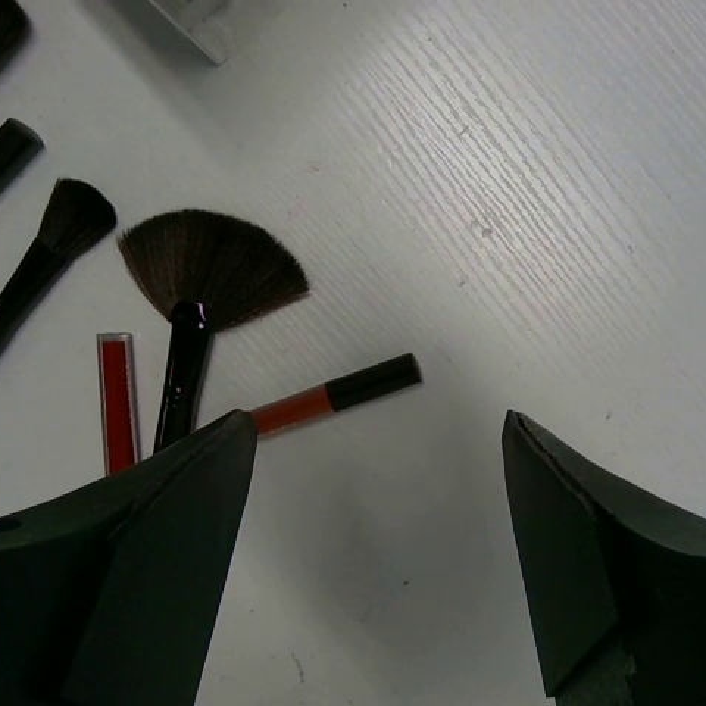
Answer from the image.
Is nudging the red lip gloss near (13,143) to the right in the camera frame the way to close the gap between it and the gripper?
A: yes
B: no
A: yes
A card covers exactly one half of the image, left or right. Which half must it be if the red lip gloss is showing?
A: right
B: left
A: right
